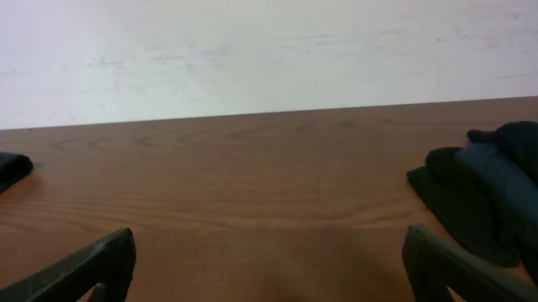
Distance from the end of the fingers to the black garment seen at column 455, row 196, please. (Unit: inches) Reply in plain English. Something like 12.5 in.
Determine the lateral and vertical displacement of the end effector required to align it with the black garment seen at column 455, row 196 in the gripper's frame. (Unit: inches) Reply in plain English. The gripper should go 8.7 in to the right and 4.4 in down.
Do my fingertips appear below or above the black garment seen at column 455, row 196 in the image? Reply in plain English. In the image, the fingertips are below the black garment seen at column 455, row 196.
